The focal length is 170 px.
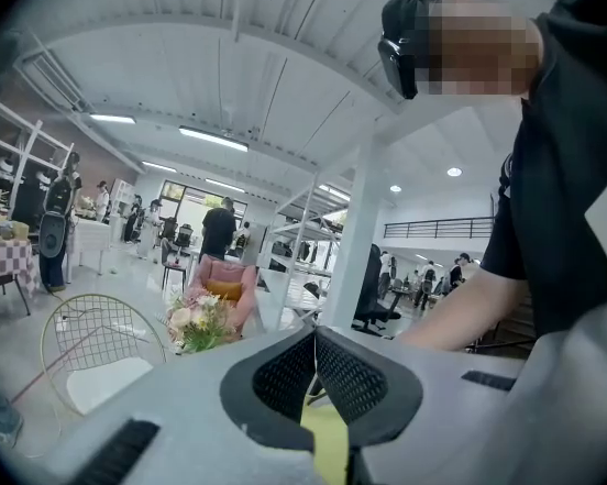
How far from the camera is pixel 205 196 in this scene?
4987 mm

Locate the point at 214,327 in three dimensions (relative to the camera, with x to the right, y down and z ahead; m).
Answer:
(-0.194, 0.183, 0.315)

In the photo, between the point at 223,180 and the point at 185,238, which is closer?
the point at 223,180

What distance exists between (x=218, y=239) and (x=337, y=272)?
1.694 meters

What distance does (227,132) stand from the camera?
83.51 inches

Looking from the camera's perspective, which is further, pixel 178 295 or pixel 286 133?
pixel 286 133

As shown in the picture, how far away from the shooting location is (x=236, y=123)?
234.9 cm

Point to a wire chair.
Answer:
[100, 339]

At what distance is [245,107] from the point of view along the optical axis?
1941mm

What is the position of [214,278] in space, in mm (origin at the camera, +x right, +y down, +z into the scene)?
(-1002, 406, 1737)

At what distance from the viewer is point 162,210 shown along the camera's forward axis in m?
4.585

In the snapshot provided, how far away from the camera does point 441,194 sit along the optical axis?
5710 millimetres

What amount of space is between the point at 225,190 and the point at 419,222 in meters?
7.955

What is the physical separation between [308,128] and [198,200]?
4485 mm

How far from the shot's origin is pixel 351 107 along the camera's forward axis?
1.600 metres

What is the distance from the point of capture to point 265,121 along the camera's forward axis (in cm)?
220.6

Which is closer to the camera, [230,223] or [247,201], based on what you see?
[230,223]

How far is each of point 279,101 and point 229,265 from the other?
217.7 centimetres
